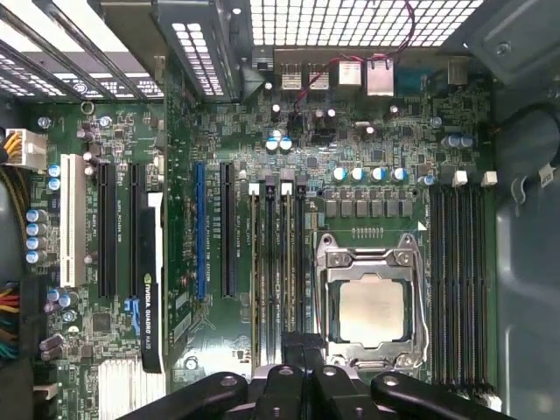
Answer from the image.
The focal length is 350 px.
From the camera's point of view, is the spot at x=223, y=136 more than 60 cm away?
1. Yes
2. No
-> 2
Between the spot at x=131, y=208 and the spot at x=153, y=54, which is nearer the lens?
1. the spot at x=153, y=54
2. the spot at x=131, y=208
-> 1
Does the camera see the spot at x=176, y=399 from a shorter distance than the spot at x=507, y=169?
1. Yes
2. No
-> 1
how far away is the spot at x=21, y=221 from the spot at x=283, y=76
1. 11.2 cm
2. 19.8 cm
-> 2
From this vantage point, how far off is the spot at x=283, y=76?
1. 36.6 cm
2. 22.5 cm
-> 2
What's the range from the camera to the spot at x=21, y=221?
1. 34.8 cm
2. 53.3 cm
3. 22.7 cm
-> 3
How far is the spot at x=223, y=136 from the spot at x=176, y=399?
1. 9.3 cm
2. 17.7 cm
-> 2
